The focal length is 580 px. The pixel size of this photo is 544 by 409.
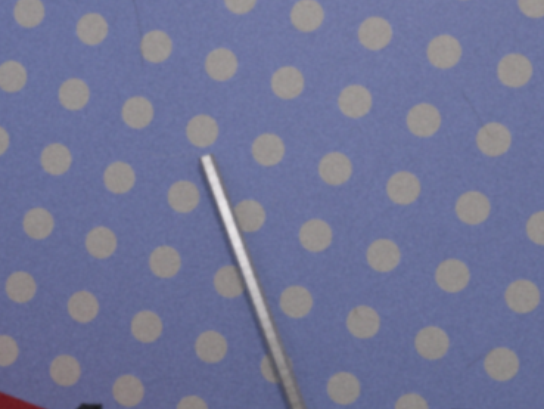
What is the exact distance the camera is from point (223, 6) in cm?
14.5

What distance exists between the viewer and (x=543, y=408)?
148 millimetres

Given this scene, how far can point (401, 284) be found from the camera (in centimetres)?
14.7

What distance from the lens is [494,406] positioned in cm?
14.8

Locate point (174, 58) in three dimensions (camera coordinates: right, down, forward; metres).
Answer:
(-0.025, -0.037, 0.145)

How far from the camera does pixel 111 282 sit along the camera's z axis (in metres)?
0.147

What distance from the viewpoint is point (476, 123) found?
0.476ft

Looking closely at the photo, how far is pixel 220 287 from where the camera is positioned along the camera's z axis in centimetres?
14.7

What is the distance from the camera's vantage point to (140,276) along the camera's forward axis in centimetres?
14.7

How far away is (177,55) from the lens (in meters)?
0.145
